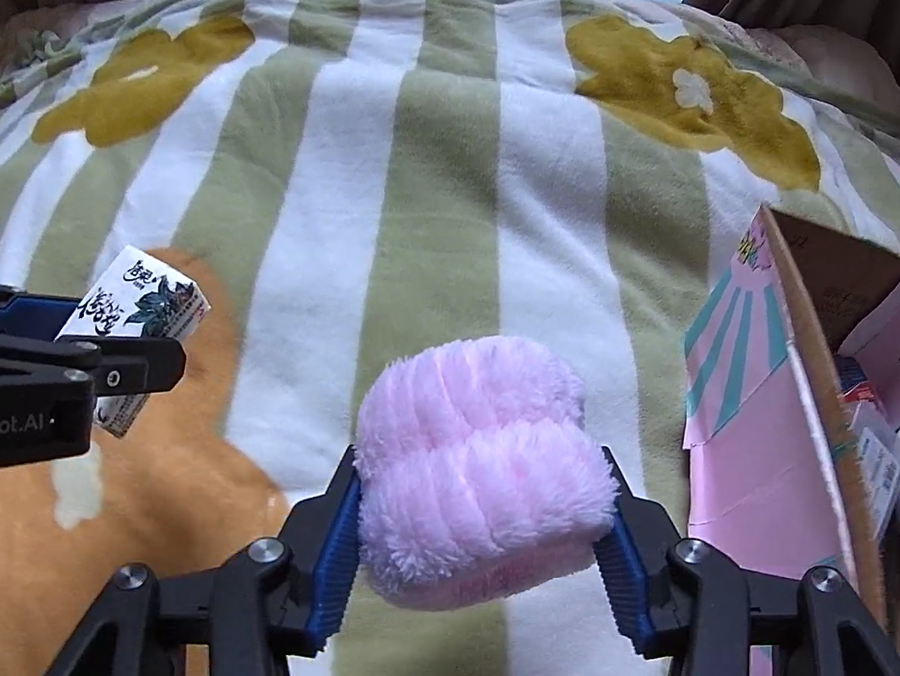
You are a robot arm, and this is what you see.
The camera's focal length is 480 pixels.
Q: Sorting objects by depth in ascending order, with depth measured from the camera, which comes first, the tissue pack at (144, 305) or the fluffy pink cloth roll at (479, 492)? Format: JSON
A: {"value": "the fluffy pink cloth roll"}
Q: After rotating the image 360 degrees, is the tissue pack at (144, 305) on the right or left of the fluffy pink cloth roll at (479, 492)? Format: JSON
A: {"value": "left"}
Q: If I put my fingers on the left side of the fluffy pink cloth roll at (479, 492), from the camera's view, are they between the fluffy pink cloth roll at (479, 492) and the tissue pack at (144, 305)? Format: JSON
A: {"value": "yes"}
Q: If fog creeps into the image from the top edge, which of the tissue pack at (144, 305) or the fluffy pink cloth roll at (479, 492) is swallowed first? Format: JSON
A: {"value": "the tissue pack"}
